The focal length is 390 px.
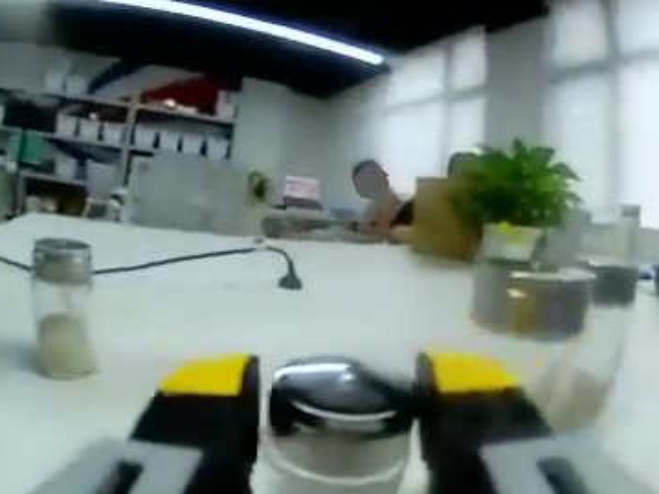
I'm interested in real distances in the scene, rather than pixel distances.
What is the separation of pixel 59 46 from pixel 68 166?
1699 millimetres

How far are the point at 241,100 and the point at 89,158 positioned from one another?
2365 millimetres

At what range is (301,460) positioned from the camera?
0.305 ft

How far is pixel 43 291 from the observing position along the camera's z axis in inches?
7.70

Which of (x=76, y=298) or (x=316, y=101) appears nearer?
(x=76, y=298)

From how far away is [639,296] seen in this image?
64.7 centimetres

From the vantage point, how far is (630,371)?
0.936 ft

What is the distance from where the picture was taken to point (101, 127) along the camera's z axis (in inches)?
169.23

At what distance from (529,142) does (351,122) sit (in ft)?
10.062

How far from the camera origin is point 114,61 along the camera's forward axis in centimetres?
429.8

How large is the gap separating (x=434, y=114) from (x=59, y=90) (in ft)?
15.834

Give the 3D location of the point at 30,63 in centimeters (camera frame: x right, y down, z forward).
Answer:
(-417.2, -227.4, 357.4)

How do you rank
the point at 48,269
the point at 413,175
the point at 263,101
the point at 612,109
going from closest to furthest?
the point at 48,269 < the point at 612,109 < the point at 413,175 < the point at 263,101

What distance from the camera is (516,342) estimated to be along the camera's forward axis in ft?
0.434

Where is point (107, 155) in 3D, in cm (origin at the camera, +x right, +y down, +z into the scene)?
(-301.9, -112.4, 442.9)

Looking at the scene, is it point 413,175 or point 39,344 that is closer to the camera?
point 39,344

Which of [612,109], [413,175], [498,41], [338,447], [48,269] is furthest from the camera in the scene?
[413,175]

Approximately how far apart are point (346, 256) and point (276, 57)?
477.6 cm

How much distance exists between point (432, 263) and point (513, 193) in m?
0.295

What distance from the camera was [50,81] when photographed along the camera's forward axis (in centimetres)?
379.4

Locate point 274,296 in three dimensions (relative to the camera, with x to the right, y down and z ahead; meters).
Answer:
(-0.076, 0.069, 0.523)

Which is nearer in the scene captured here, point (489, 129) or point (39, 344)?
point (39, 344)

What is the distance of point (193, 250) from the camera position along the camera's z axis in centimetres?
78.1
